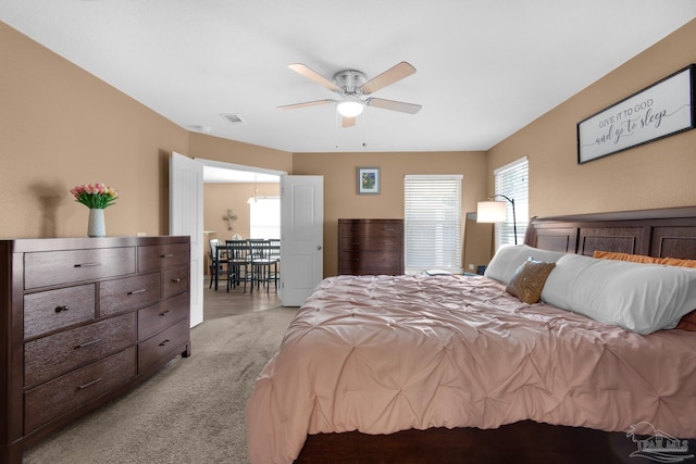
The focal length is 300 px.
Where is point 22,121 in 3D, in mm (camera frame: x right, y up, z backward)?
(-2172, 740, -2012)

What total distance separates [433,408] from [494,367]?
0.98 feet

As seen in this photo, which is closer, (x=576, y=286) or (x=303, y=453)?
(x=303, y=453)

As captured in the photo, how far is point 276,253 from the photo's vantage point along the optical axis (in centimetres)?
741

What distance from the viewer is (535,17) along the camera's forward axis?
1.77 meters

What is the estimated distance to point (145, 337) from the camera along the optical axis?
229 centimetres

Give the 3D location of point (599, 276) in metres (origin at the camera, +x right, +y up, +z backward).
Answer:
(1.38, -0.25, -1.66)

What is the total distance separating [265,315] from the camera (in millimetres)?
4258

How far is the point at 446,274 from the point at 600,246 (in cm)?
174

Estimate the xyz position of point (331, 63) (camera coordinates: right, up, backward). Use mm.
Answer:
(-127, 1270, -2273)

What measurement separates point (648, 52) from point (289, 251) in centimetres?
430

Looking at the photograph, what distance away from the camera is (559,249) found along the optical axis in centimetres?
273

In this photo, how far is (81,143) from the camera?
2445mm

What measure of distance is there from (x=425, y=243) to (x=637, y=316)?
11.9 ft

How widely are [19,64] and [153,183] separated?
4.94 feet

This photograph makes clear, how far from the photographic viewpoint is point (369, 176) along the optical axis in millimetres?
4938

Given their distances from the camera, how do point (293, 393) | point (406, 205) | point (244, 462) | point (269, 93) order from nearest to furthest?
1. point (293, 393)
2. point (244, 462)
3. point (269, 93)
4. point (406, 205)

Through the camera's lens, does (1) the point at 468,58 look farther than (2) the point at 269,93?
No

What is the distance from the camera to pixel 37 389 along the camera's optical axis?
5.23 feet

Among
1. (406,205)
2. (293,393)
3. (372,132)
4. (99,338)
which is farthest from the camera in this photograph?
(406,205)

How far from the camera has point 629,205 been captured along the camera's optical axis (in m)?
2.23

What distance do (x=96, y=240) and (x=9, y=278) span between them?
1.56 ft

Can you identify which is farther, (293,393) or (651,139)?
(651,139)
